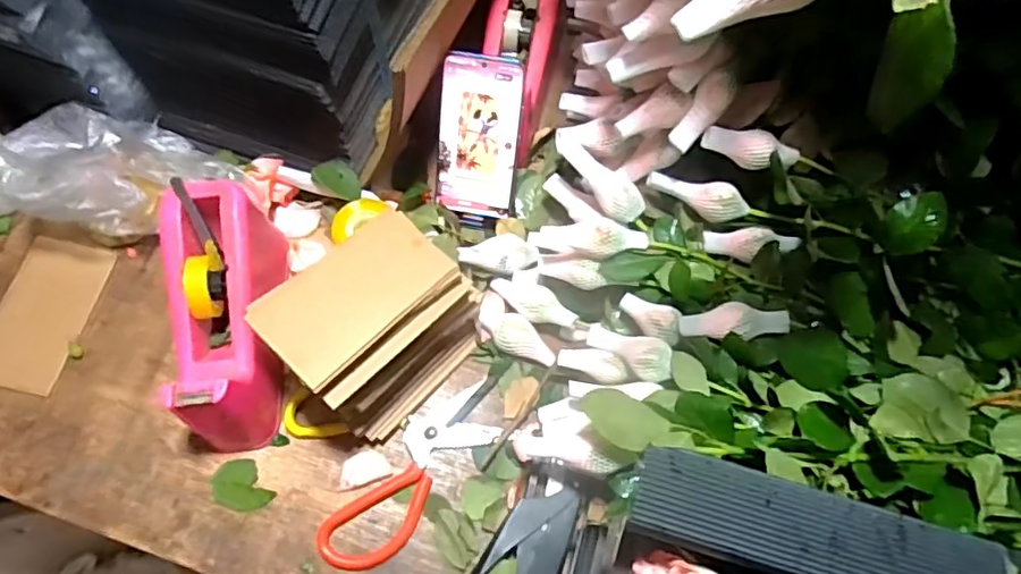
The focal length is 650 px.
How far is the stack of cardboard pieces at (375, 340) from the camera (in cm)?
53.1
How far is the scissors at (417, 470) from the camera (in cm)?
54.3
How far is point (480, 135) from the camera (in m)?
0.590
